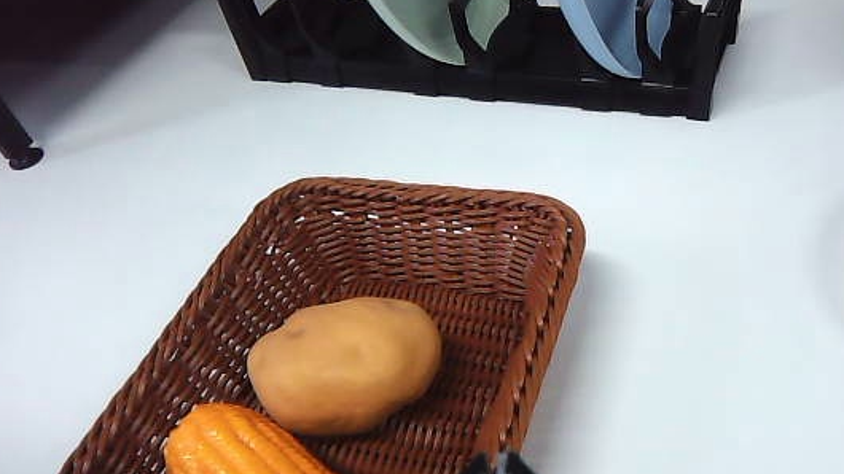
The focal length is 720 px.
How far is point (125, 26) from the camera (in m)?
0.77
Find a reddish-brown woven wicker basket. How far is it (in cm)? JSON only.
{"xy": [489, 260], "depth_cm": 41.2}
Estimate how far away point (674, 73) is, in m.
0.53
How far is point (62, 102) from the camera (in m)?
0.68
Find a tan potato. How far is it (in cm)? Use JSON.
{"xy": [344, 363], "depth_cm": 32.8}
